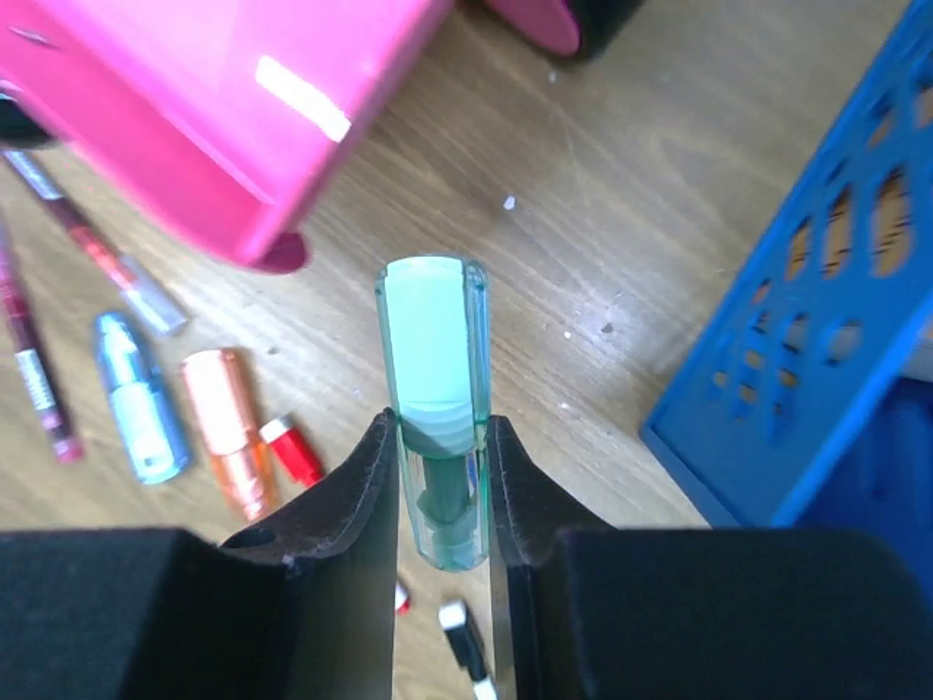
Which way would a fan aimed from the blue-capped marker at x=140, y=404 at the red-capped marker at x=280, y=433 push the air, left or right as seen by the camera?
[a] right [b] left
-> a
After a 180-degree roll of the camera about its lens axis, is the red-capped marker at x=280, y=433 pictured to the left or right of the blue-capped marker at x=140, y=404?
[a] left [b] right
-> a
